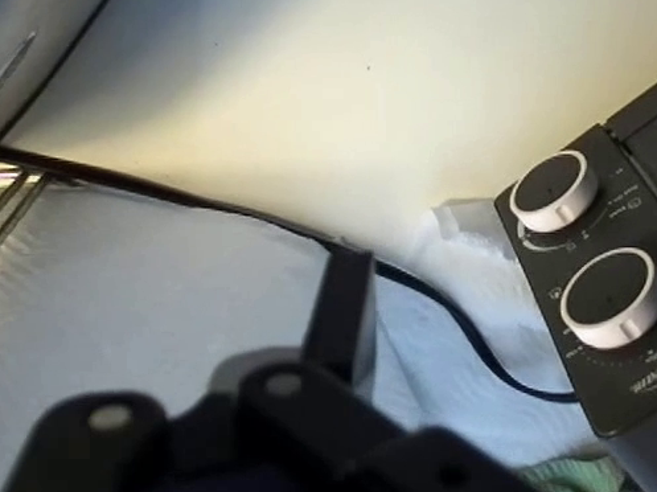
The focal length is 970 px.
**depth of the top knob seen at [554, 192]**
Approximately 44.2 cm.

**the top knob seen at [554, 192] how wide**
I'd estimate 4.1 cm.

